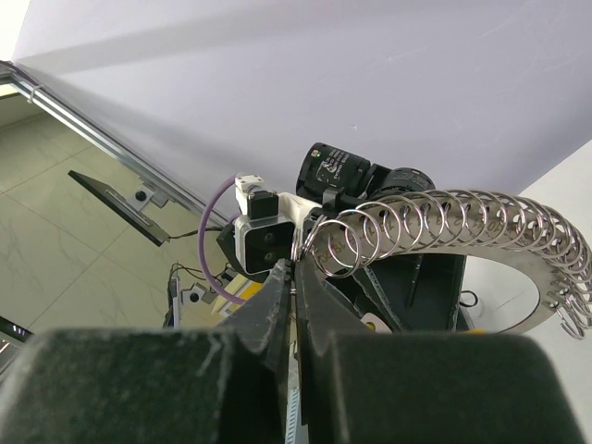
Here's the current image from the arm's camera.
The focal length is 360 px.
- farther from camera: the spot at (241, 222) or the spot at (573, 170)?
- the spot at (573, 170)
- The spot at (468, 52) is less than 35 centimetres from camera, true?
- no
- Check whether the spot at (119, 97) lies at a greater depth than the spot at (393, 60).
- yes
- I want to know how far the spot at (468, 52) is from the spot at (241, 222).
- approximately 57.2 centimetres
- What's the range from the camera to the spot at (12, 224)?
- approximately 279.1 centimetres
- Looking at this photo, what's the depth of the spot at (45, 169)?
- approximately 321.9 centimetres
